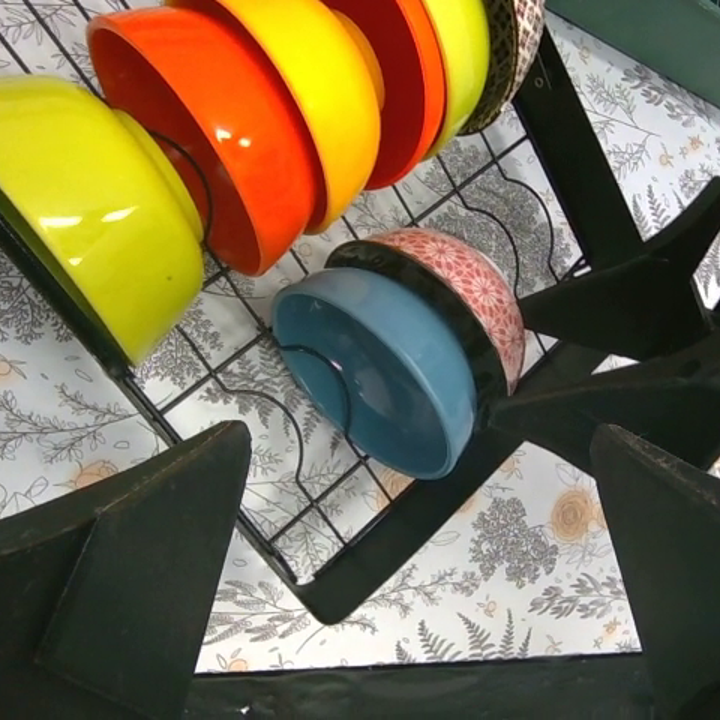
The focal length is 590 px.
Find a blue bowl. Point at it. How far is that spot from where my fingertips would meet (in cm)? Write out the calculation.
Where the fingertips would meet: pixel (419, 436), depth ≈ 14.9 cm
Blue bowl: pixel (398, 356), depth ≈ 23.7 cm
Forward = object depth - fingertip depth = 23.7 - 14.9 = 8.8 cm
Right of the fingertips ≈ -0.9 cm
Down from the fingertips ≈ -2.2 cm
Distance = sqrt(forward^2 + right^2 + down^2) = sqrt(8.8^2 + (-0.9)^2 + (-2.2)^2) = 9.1 cm
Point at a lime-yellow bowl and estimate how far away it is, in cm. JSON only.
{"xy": [104, 206], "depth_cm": 18.4}
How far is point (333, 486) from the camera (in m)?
0.35
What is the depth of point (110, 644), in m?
0.09
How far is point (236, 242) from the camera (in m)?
0.25
